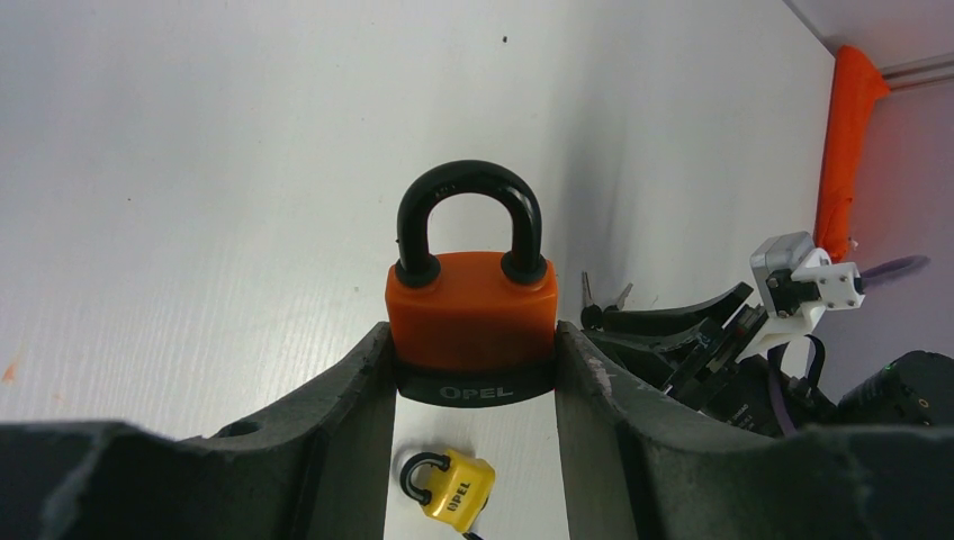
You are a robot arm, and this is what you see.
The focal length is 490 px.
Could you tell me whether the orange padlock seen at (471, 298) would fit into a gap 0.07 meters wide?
yes
